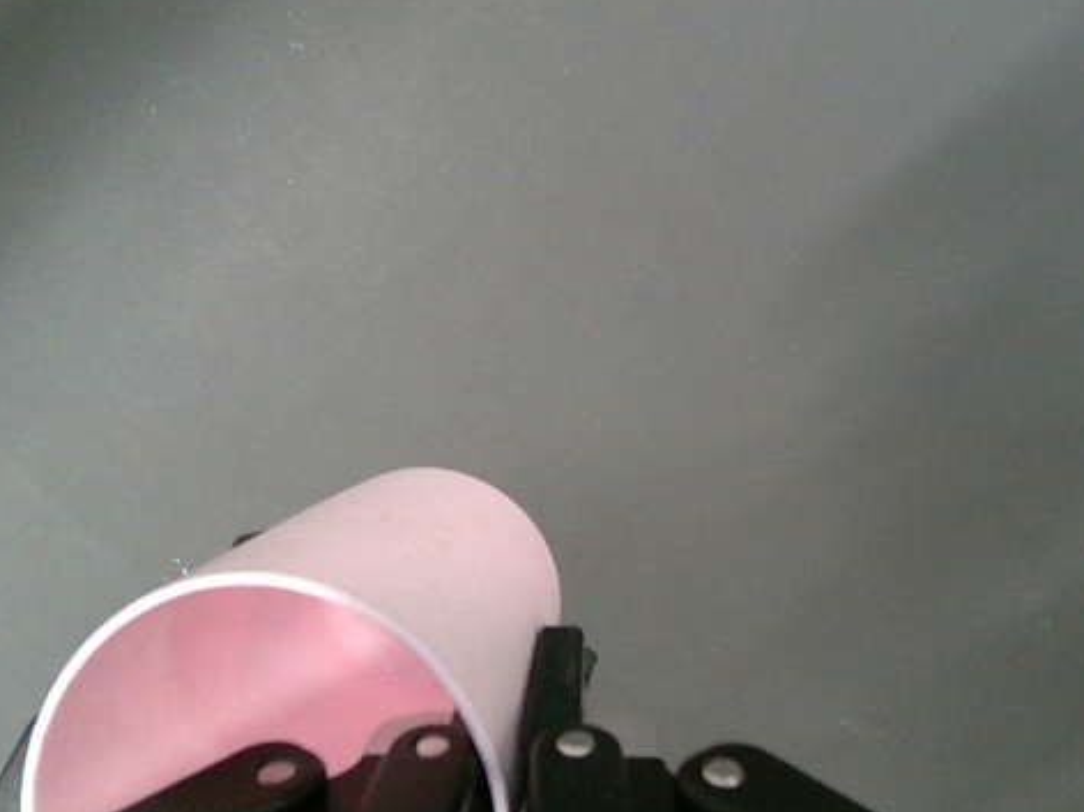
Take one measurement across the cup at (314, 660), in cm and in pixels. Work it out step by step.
Physical size ≈ 7.0 cm
Endpoints: (68, 663), (531, 659)
Size in the image = √((531 - 68)² + (663 - 659)²) = 463 px
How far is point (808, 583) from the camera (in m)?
0.614
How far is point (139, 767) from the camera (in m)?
0.147
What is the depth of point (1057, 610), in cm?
59.9
